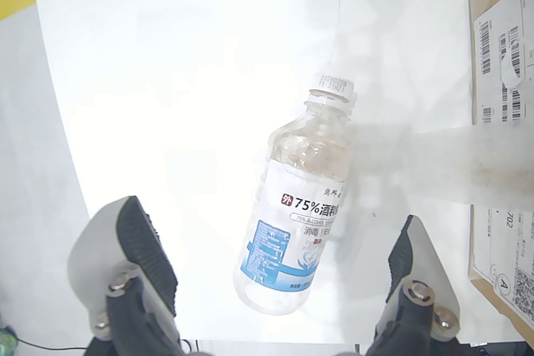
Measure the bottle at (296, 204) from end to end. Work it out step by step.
True size ≈ 17.3 cm
Endpoints: (268, 313), (330, 75)
Apparent size = √((330 - 268)² + (313 - 75)²) = 246 px
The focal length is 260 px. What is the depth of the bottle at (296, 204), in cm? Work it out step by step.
Distance = focal length × true size / apparent size = 260 × 17.3 / 246 = 18.3 cm
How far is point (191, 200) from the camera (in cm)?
25.5
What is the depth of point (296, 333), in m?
0.277
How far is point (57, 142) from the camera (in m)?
0.972
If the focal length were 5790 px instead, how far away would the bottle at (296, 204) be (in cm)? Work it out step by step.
Distance = focal length × true size / apparent size = 5790 × 17.3 / 246 = 407.2 cm
